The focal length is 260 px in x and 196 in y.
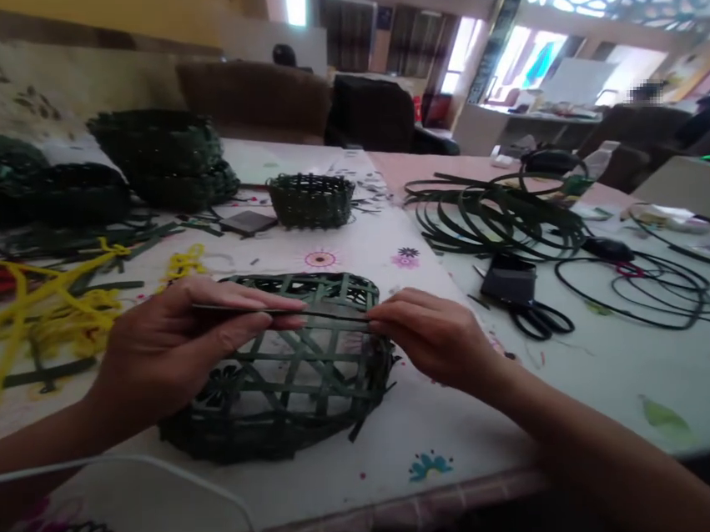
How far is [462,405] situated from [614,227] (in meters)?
0.753

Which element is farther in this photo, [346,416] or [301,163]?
[301,163]

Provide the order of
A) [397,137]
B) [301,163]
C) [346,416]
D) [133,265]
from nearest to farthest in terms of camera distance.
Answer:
[346,416]
[133,265]
[301,163]
[397,137]

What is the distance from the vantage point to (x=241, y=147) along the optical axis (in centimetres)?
83.5

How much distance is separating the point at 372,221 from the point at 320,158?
0.515m

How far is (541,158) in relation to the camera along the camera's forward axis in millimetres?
963

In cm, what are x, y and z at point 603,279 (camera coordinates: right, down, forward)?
(46.6, 3.3, 46.4)

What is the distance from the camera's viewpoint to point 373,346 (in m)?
0.246

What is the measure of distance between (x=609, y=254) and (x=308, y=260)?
24.71 inches

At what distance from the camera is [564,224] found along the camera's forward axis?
24.06 inches

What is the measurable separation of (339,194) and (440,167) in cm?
63.2

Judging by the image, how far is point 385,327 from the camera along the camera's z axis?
0.665 feet

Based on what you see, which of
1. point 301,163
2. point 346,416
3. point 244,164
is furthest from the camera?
point 301,163

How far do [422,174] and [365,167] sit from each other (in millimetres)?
190

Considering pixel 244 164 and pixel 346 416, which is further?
pixel 244 164

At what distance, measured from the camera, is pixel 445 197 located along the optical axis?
0.592 meters

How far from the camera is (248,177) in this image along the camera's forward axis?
702mm

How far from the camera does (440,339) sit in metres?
0.180

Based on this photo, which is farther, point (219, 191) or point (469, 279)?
point (219, 191)

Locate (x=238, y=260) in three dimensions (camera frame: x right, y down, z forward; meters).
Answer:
(-0.195, -0.012, 0.446)

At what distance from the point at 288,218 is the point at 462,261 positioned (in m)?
0.354

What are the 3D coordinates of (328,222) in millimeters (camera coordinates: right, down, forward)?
(-52, -115, 521)

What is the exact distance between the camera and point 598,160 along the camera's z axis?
0.608 m
